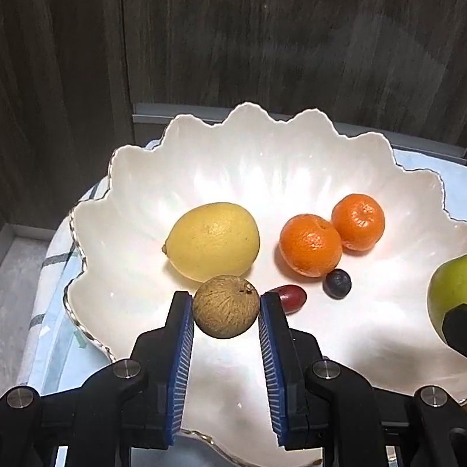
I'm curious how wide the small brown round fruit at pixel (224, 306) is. 2.2 cm
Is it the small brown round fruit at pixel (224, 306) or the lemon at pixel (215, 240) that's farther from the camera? the lemon
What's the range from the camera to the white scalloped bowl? 31.1 cm
